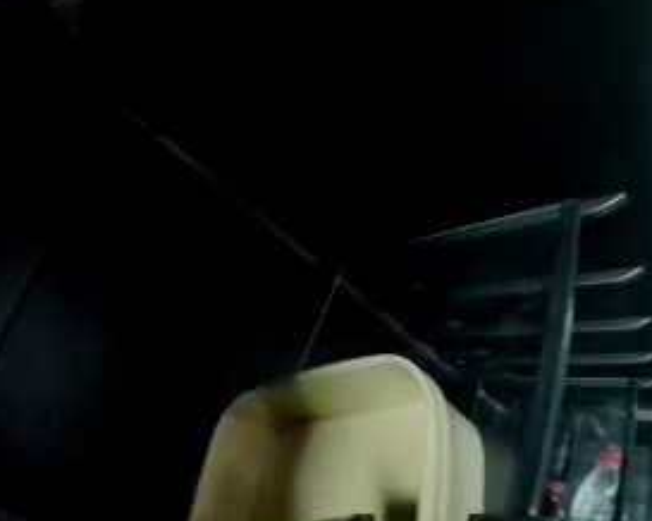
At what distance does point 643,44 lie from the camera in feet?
0.35

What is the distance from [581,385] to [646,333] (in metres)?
0.14

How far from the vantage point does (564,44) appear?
4.98 inches

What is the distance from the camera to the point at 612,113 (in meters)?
0.14

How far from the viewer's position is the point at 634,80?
0.12 metres

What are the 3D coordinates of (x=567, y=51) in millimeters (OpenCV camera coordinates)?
(96, -96, 128)

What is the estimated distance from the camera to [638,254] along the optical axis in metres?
0.18

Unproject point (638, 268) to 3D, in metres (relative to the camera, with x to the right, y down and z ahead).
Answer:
(0.208, -0.005, 0.188)

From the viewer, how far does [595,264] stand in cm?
20.4

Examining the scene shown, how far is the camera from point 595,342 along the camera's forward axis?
0.27 metres

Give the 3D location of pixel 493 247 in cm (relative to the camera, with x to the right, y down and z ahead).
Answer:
(11.3, -1.2, 23.2)

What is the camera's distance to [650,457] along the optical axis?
345 millimetres

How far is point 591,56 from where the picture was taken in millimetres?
124
